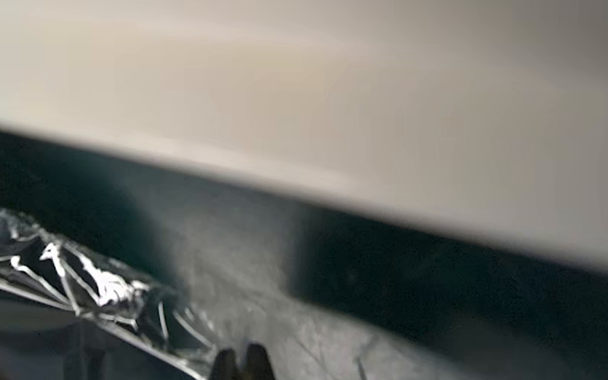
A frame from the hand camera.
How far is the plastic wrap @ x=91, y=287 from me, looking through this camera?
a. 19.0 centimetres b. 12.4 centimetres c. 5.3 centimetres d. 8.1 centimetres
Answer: b.
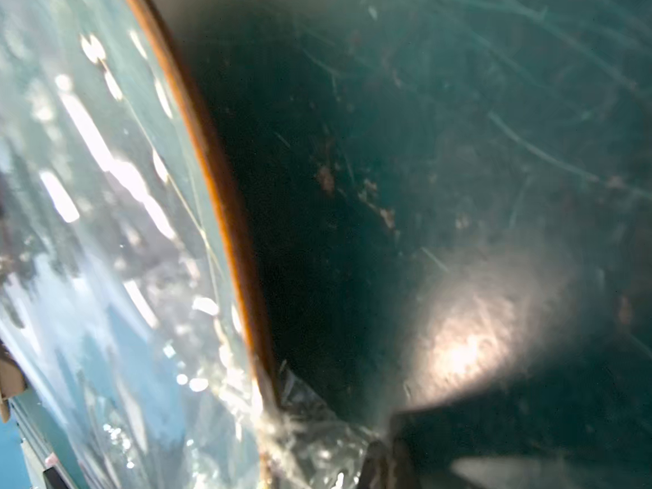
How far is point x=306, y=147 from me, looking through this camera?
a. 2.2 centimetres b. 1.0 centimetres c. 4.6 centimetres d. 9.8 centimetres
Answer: d.
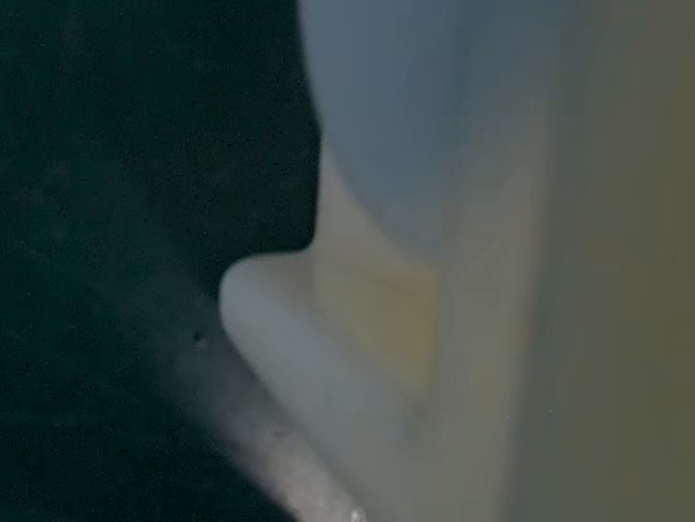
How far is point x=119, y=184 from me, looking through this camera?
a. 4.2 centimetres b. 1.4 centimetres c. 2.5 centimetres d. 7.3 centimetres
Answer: d.
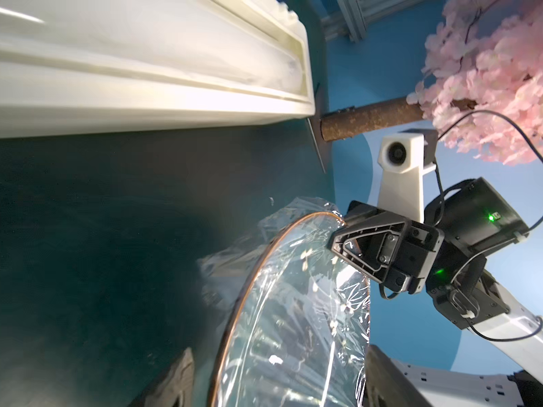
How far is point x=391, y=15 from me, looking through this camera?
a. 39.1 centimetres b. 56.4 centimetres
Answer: b.
